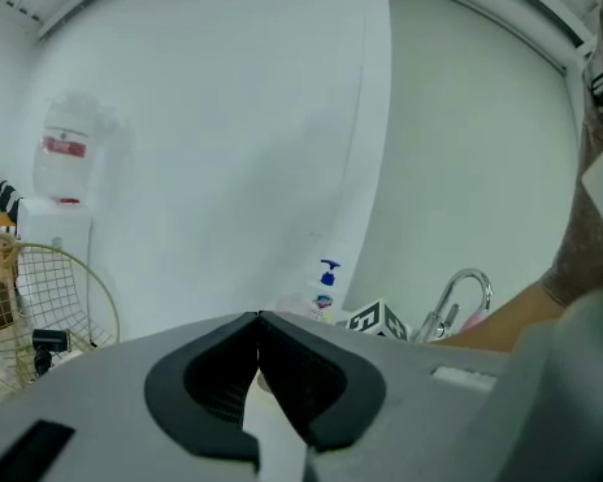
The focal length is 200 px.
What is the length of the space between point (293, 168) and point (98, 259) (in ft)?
3.161

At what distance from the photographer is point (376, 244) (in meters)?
0.728

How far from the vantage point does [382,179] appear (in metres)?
0.696

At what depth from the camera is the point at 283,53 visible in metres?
0.489

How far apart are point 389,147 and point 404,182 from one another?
143 mm

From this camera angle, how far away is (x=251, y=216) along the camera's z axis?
0.565 meters

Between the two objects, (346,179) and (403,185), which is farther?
(403,185)

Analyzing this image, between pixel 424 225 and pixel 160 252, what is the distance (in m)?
0.983

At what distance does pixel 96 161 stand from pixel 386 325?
1.173 meters

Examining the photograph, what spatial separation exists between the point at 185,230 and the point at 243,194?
24.3 cm

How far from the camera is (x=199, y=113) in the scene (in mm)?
525

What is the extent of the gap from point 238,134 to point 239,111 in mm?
85

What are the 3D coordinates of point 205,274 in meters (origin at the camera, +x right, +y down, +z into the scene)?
(-0.308, 0.119, 0.597)

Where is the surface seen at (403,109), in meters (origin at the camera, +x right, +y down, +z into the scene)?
(0.429, -0.496, 0.655)

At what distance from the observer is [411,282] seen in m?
0.745

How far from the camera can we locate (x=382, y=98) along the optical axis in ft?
1.651

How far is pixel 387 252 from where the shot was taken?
2.400ft

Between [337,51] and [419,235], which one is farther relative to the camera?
[419,235]

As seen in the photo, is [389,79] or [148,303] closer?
[389,79]

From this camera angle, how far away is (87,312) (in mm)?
645

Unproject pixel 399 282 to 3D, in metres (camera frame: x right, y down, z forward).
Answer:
(0.376, 0.163, 0.746)
